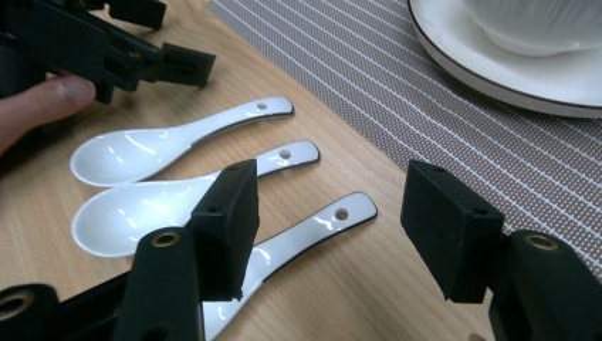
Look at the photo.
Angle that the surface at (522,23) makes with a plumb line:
18 degrees
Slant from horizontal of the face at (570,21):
80 degrees
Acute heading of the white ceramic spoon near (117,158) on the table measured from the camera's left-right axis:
21 degrees
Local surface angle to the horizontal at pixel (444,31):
13 degrees
